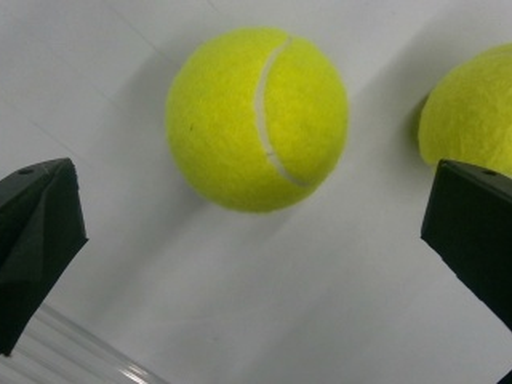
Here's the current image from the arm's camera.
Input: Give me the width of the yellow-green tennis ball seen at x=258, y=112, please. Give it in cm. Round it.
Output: 6 cm
